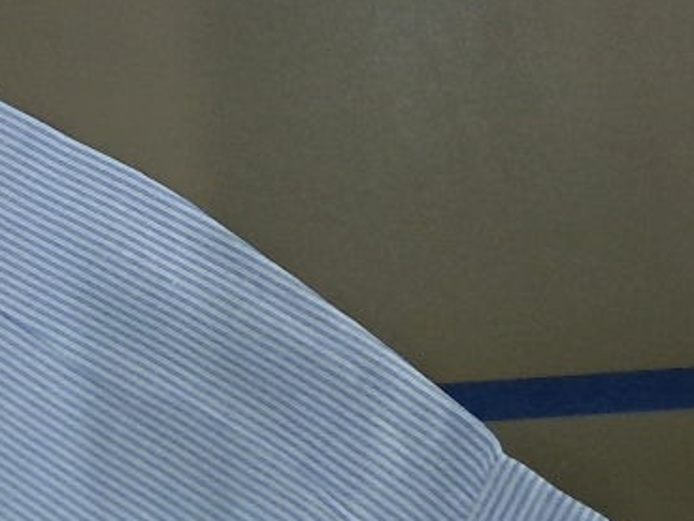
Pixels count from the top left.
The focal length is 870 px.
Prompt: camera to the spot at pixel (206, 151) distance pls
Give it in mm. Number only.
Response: 237

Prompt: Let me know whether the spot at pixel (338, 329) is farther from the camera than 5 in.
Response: yes

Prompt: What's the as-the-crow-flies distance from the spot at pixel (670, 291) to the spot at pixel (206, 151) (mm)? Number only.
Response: 126

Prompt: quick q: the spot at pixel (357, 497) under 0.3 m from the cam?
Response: yes

